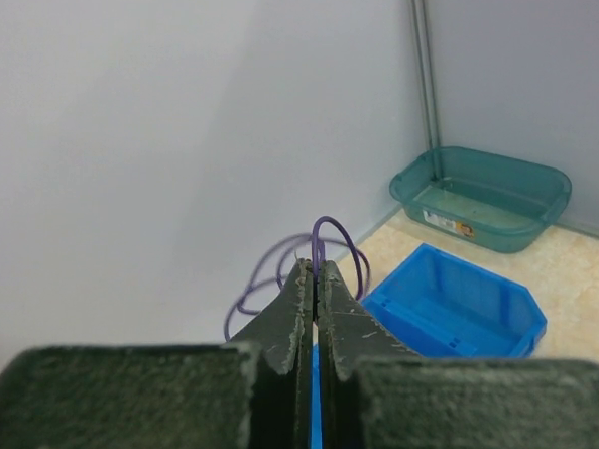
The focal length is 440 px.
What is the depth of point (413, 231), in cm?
102.5
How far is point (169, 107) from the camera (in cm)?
68.3
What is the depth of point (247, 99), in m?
0.766
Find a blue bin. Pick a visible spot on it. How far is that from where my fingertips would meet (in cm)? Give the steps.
Where the fingertips would meet: at (316, 269), depth: about 14.9 cm
Blue bin: at (456, 311), depth: about 81.9 cm
Ahead = object depth - fingertip depth = 81.9 - 14.9 = 67.0 cm
Right of the fingertips: about 26.3 cm
Down from the fingertips: about 16.6 cm
Total distance = sqrt(ahead^2 + right^2 + down^2) = sqrt(67.0^2 + 26.3^2 + 16.6^2) = 73.9 cm
